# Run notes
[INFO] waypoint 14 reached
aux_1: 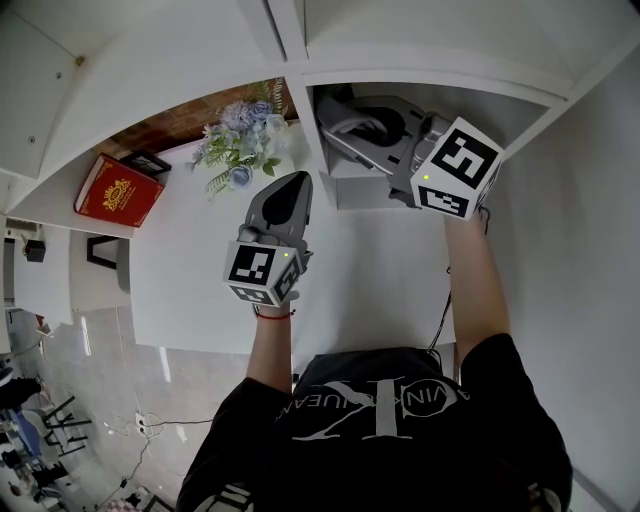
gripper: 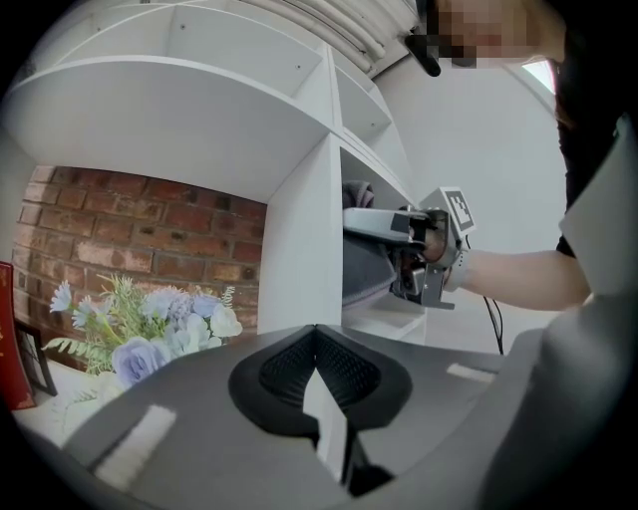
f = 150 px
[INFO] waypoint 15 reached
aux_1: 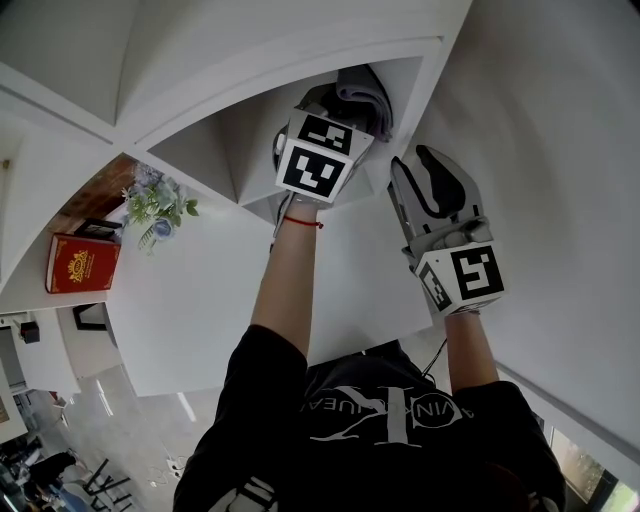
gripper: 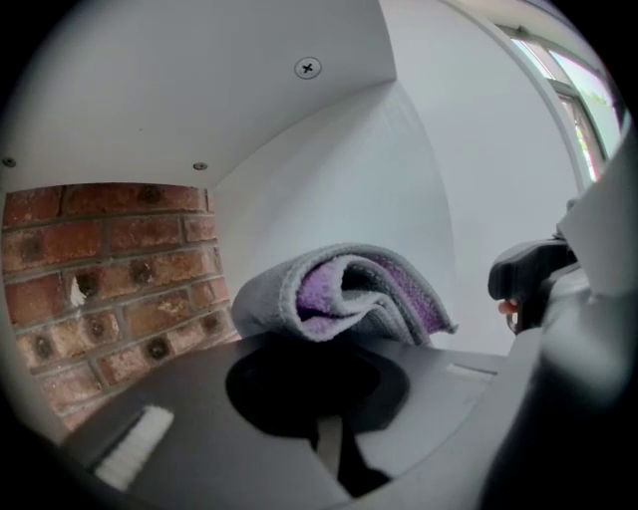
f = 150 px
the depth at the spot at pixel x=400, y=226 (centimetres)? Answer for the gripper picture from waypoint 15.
7.6
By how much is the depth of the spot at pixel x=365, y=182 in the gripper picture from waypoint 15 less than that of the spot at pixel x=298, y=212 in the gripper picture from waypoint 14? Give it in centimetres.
11.2
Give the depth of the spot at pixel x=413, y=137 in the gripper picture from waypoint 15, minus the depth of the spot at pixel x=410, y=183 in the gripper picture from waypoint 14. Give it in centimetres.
-26.8
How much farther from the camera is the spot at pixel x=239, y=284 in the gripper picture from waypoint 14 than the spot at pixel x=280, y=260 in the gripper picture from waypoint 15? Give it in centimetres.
23.3
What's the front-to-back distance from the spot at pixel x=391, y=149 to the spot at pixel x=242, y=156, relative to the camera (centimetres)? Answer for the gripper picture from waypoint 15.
5.2
